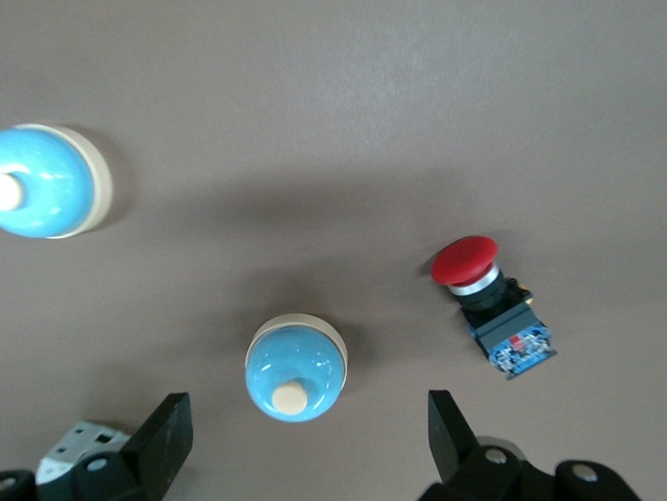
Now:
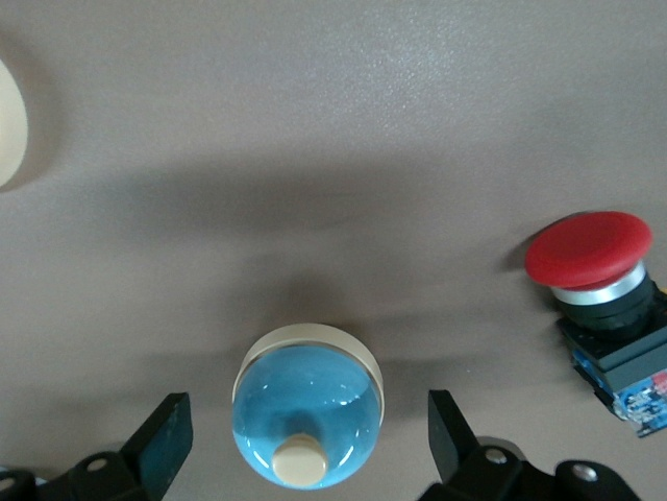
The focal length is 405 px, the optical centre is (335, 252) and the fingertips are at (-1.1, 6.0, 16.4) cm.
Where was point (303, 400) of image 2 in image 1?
[292, 361]
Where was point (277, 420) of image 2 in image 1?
[275, 373]
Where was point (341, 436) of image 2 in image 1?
[317, 383]
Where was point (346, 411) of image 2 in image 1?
[320, 369]
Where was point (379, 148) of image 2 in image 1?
[343, 180]
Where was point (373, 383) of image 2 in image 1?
[339, 352]
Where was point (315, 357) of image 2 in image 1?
[300, 334]
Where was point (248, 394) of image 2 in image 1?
[256, 358]
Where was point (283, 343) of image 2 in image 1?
[279, 326]
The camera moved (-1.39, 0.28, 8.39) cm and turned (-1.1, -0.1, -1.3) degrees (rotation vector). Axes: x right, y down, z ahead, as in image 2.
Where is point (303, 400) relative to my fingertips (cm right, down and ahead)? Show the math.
Match in image 1: (292, 361)
Lens distortion: small
With the camera's turn undone = (292, 361) rotated by (1.1, 0.1, 1.3) degrees = (291, 352)
Shift in y = 352 - 400 = -48 px
Pixels from centre = 352 - 252 = 100 px
Depth = (focal length · move down - pixels from centre · move ahead) / shift = (405 · 0.28 - 100 · 8.39) / (-48) = (113.4 - 839) / (-48) = -725.6 / (-48) = 15.1 cm
Right of the camera = (x - centre x) · depth / focal length = (303 - 335) · 15.1 / 405 = -1.2 cm
Down from the camera = (y - centre y) · depth / focal length = (400 - 252) · 15.1 / 405 = 5.5 cm
Offset = (right, down, depth) - fingertips = (-1.2, 5.5, 15.1) - (-1.1, 6.0, 16.4) = (-0.1, -0.5, -1.3) cm
Between the fingers? yes
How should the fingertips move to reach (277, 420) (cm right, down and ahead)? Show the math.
Match in image 1: (275, 373)
Lens distortion: small
With the camera's turn undone = (275, 373) rotated by (1.1, 0.1, 1.3) degrees = (273, 363)
Shift in y = 363 - 420 = -57 px
Pixels from centre = 363 - 252 = 111 px
Depth = (focal length · move down - pixels from centre · move ahead) / shift = (405 · 0.28 - 111 · 8.39) / (-57) = (113.4 - 931.29) / (-57) = -817.89 / (-57) = 14.3 cm
Right of the camera = (x - centre x) · depth / focal length = (277 - 335) · 14.3 / 405 = -2.0 cm
Down from the camera = (y - centre y) · depth / focal length = (420 - 252) · 14.3 / 405 = 5.9 cm
Offset = (right, down, depth) - fingertips = (-2.0, 5.9, 14.3) - (-1.1, 6.0, 16.4) = (-0.9, -0.1, -2.1) cm
Between the fingers? yes
